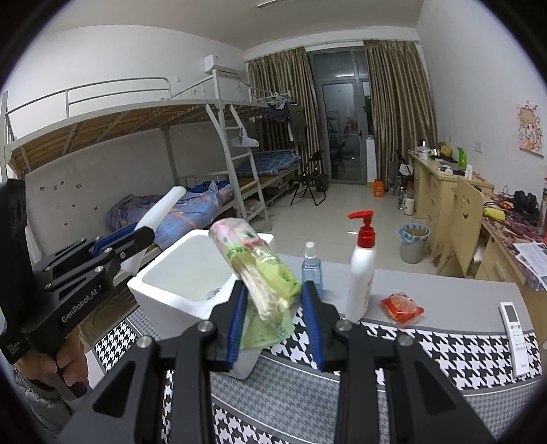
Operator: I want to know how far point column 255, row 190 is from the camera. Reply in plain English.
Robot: Depth: 235 cm.
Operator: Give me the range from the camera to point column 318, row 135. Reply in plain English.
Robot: That's 341 cm.
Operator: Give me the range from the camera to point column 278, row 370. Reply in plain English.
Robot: The depth is 27 cm.
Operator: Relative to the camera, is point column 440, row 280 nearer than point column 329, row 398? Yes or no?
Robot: no
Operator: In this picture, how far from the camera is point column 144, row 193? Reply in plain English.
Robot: I'd estimate 210 cm.
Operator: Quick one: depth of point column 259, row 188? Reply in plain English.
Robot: It's 223 cm away.
